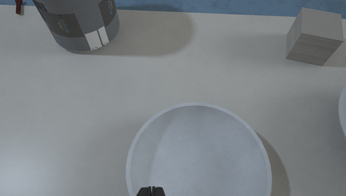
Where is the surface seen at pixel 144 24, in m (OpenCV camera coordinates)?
(-0.033, -0.086, 0.283)

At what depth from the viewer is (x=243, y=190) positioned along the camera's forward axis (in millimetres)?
182

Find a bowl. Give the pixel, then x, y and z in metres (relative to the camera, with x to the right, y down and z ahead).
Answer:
(198, 154), at (0.021, 0.047, 0.201)

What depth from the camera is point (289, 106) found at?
0.750 ft

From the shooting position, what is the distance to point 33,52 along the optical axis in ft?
0.856

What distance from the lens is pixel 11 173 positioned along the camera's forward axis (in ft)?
0.644

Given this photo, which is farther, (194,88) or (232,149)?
(194,88)

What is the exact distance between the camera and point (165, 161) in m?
0.198

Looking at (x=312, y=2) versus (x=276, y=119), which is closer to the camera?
(x=276, y=119)

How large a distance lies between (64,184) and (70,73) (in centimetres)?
10.9

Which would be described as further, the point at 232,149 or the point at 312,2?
the point at 312,2

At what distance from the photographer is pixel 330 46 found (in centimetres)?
23.0

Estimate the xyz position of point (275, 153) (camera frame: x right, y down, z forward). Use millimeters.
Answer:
(87, 47, 206)

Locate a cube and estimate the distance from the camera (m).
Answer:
(314, 36), 0.226 m

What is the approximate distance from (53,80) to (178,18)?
6.10 inches

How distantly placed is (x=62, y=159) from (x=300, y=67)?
0.246 metres

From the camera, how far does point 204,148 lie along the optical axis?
0.203 m

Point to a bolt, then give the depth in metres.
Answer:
(18,6), 0.289 metres

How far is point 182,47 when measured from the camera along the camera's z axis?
0.266 meters

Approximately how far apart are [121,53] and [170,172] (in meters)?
0.138
